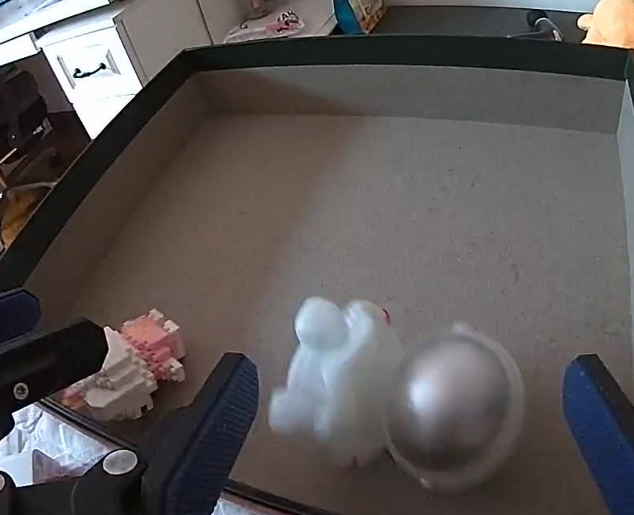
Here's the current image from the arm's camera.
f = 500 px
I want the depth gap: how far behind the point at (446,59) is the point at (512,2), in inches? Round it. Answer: 31 inches behind.
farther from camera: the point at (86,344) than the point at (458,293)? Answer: nope
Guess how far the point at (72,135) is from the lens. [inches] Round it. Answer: About 80 inches from the camera.
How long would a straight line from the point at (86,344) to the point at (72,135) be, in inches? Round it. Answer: They're about 89 inches apart.
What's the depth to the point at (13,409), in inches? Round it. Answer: The point at (13,409) sits about 4 inches away.
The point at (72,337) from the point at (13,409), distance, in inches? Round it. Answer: Approximately 1 inch.
